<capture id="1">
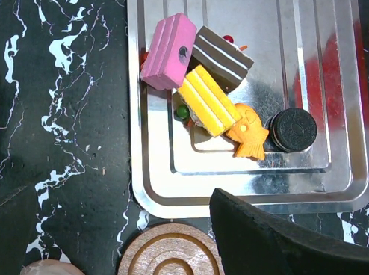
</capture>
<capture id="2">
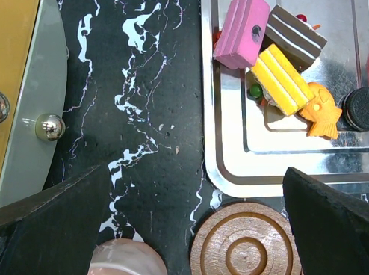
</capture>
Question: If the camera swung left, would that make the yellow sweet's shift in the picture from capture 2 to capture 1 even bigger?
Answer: No.

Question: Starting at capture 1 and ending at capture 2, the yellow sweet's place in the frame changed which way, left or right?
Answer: Right.

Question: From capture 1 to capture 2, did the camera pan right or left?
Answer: Left.

